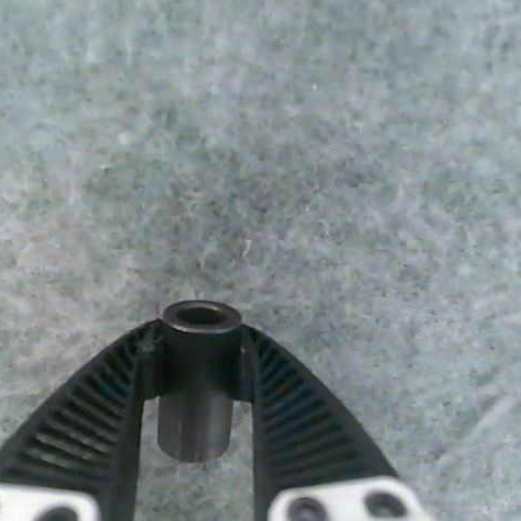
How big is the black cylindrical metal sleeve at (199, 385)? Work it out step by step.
Actual size ~ 3.9 cm
Edges: (197, 462), (202, 301)
Size in pixels = sqrt((202 - 197)**2 + (462 - 301)**2) = 161 px
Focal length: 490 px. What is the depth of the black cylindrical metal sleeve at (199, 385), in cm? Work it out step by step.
Depth = focal length * actual size / size in pixels = 490 * 3.9 / 161 = 11.9 cm
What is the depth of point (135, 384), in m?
0.103
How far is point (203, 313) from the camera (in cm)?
12.3
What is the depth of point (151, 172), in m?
0.137
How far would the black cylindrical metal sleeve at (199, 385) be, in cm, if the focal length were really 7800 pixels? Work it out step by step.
Depth = focal length * actual size / size in pixels = 7800 * 3.9 / 161 = 188.9 cm
